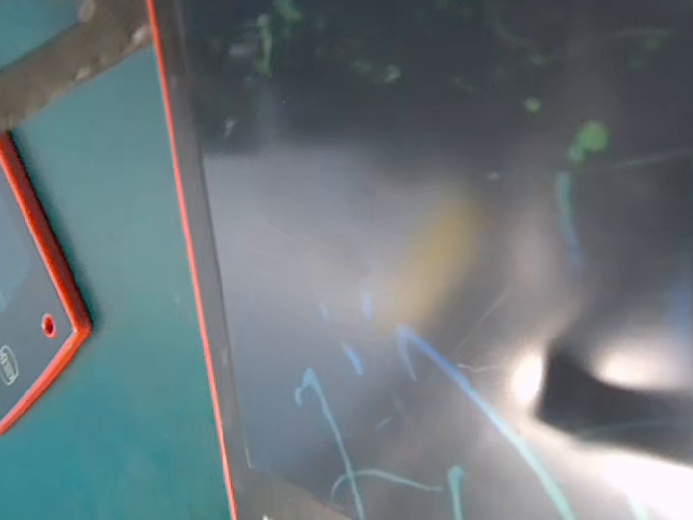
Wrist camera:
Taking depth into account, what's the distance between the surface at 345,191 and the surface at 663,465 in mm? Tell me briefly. Around 74mm.
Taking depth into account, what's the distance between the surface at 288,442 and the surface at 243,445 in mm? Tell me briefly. Around 20mm.
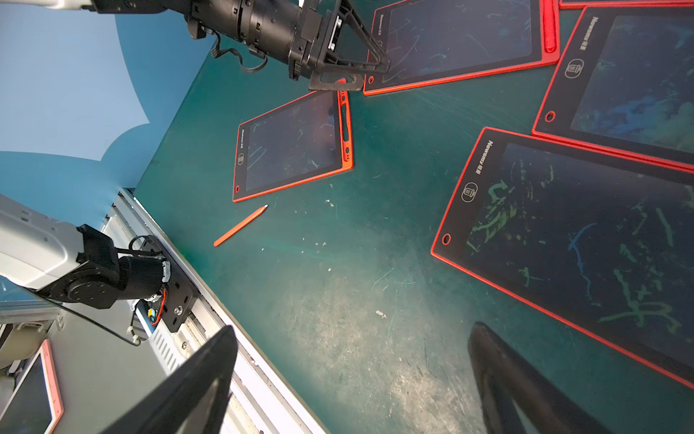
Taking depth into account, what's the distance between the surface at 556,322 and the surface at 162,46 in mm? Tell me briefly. Around 799mm.
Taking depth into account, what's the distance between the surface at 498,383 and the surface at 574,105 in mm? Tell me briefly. Around 279mm.
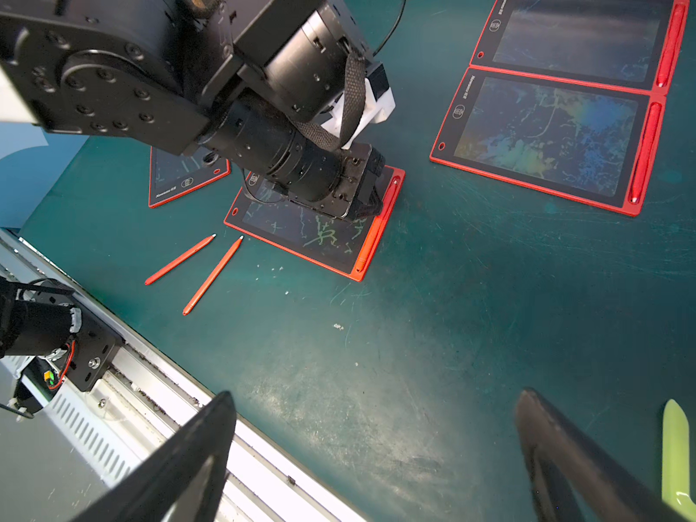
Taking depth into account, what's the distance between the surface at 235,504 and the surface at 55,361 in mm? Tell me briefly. Around 321mm.
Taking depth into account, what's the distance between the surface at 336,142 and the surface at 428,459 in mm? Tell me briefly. Around 276mm.
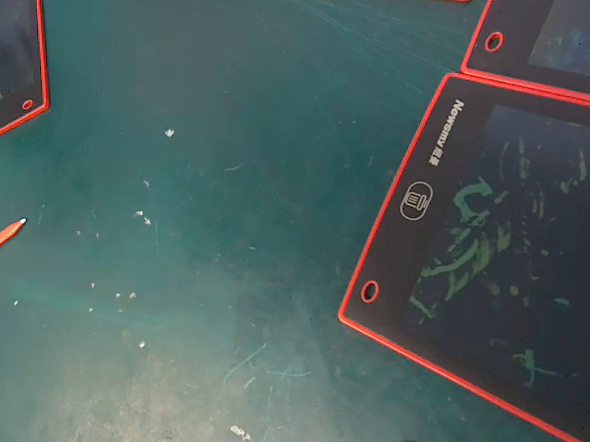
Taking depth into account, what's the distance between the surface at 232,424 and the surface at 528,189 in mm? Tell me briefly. Around 194mm.
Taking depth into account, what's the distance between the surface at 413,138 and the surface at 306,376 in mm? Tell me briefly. Around 140mm.
